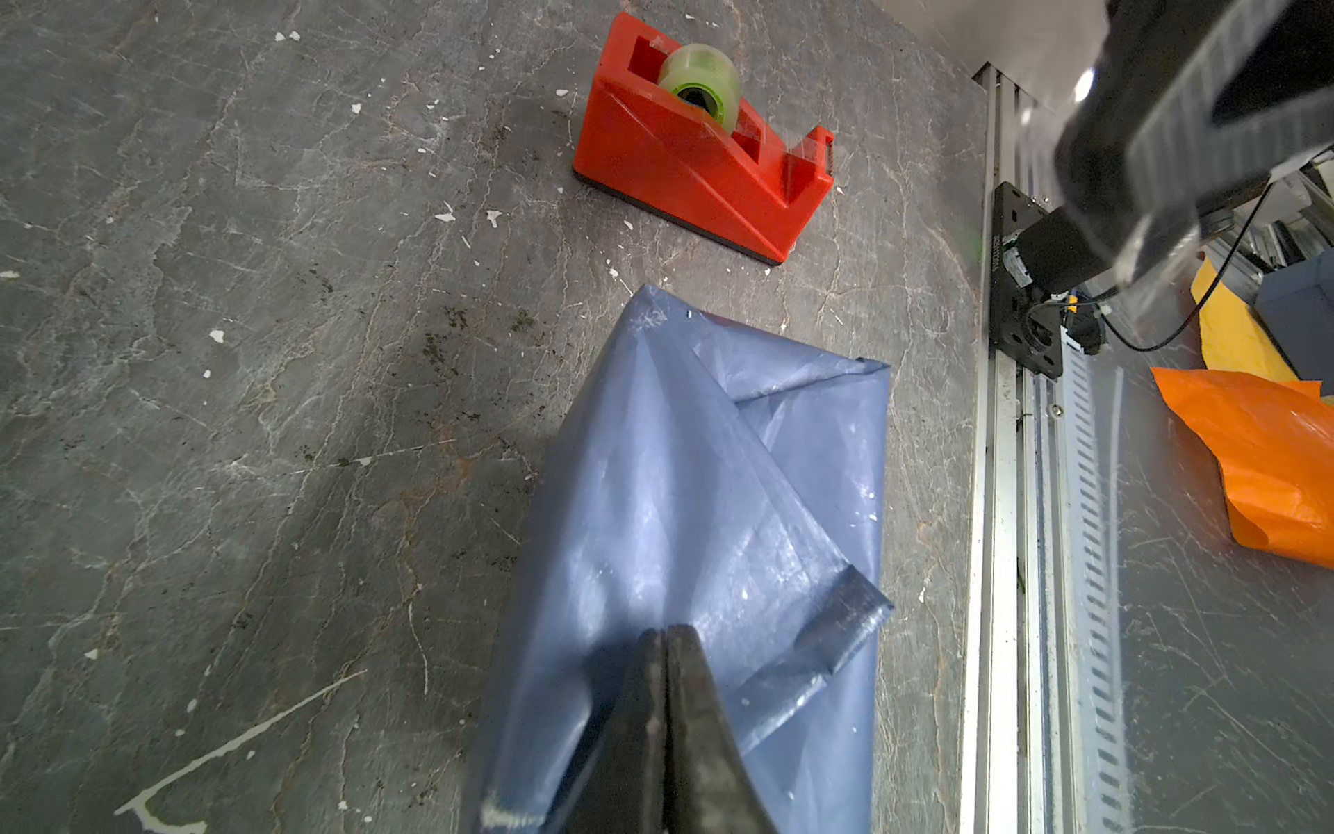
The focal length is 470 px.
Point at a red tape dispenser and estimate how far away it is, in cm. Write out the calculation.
Pixel: (693, 165)
Edges: (590, 88), (827, 195)
Size in the image = sqrt((827 - 590)^2 + (195 - 88)^2) = 260 px
Actual size ≈ 14.1 cm
Distance = focal length * actual size / size in the image = 470 * 14.1 / 260 = 25.5 cm
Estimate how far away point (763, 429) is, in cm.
11.1
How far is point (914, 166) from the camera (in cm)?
43.8
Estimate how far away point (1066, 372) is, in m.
0.41
